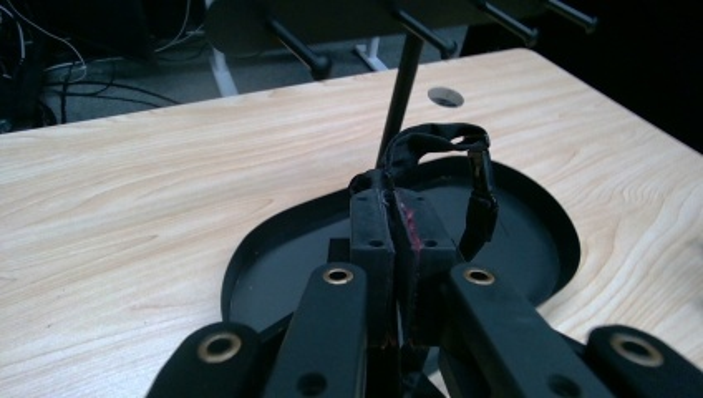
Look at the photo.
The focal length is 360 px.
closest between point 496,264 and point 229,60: Point 496,264.
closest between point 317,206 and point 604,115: Point 317,206.
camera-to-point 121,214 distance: 0.30 m.
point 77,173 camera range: 0.32 m.
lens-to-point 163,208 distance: 0.31 m.
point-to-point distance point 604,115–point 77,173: 0.63 m.
